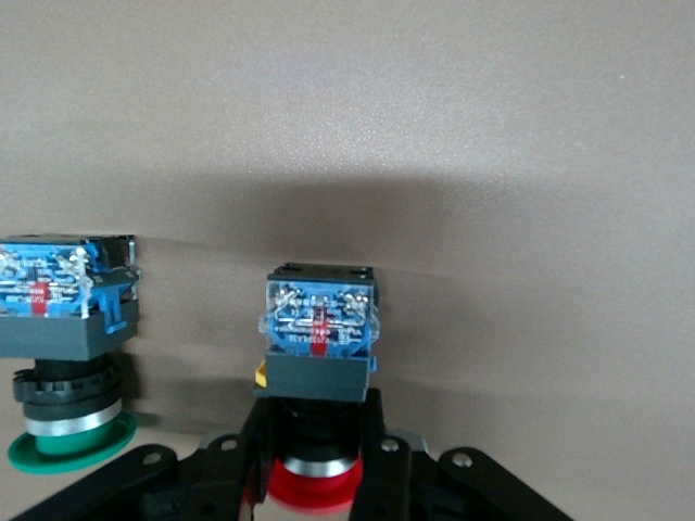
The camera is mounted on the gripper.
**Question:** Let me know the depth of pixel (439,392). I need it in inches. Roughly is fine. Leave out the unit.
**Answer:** 6

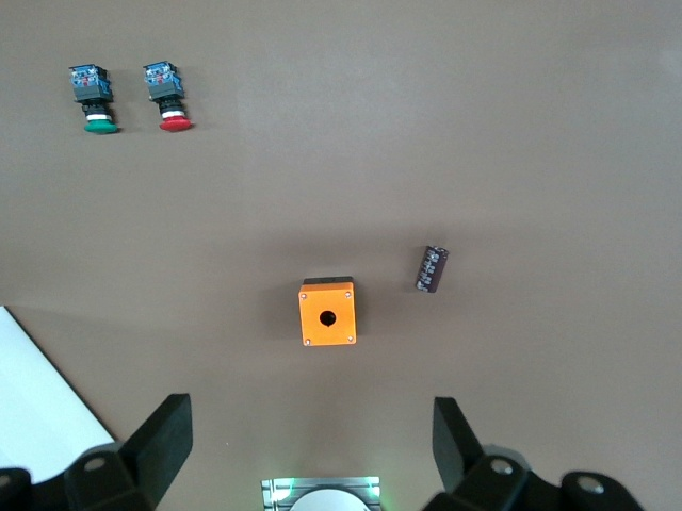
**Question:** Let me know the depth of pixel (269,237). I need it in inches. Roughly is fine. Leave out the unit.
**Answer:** 23

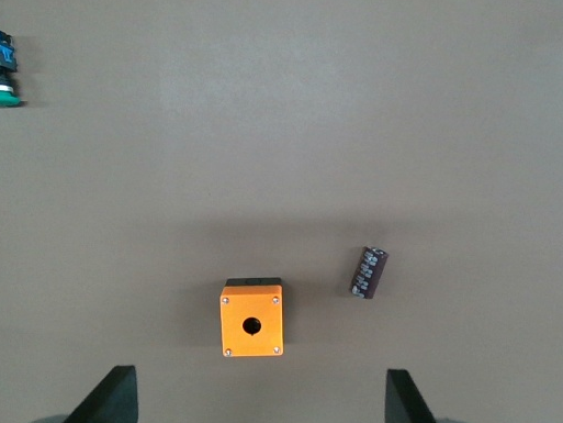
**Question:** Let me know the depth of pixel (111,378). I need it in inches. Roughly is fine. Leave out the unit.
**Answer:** 5

